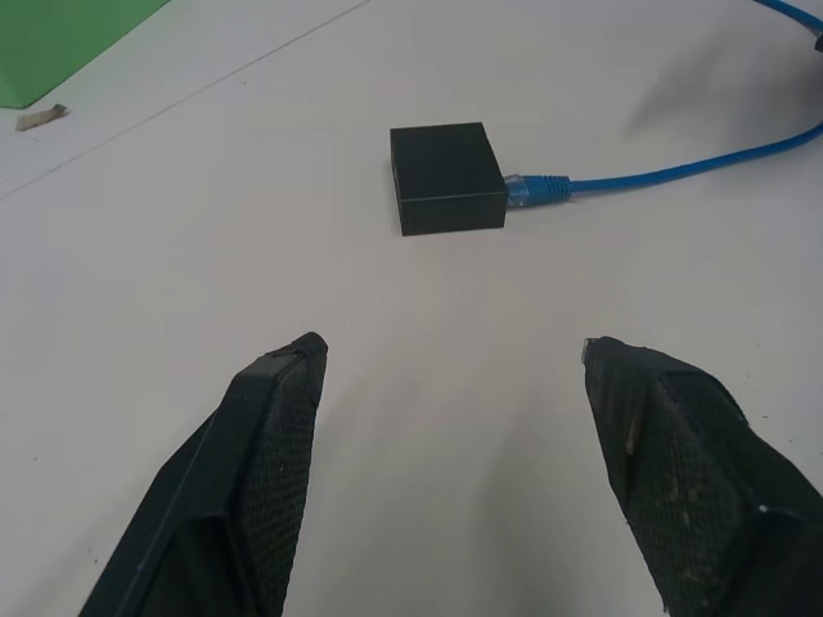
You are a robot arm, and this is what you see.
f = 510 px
What's the camera depth reading for the small black box located at [450, 187]? Use a full sentence.
=> As far as I can tell, the small black box located at [450, 187] is 8 inches from the camera.
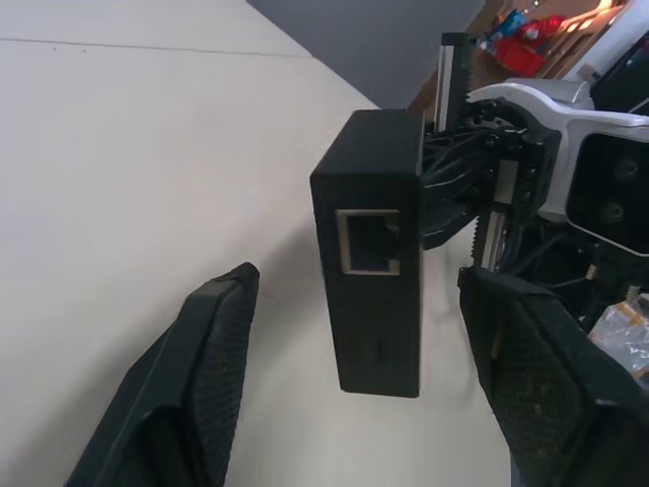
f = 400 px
What's the camera depth reading for the small black box? Use a full sentence.
=> As far as I can tell, the small black box is 3 inches from the camera.
